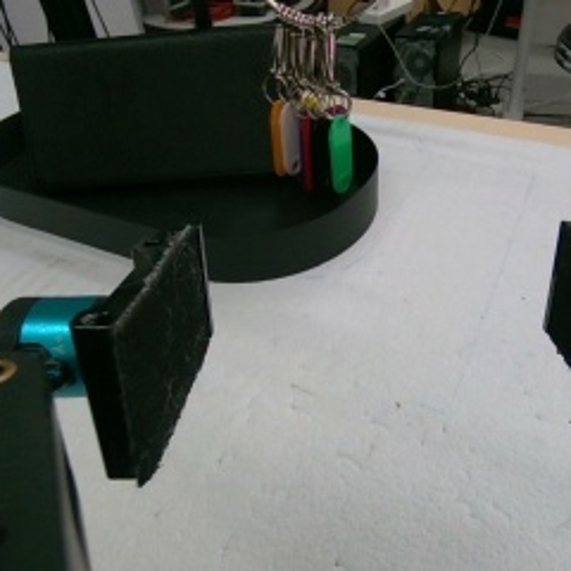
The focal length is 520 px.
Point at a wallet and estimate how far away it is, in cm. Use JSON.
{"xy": [146, 108], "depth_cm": 33.5}
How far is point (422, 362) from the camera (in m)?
0.23
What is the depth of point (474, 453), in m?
0.19
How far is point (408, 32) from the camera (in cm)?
162.5
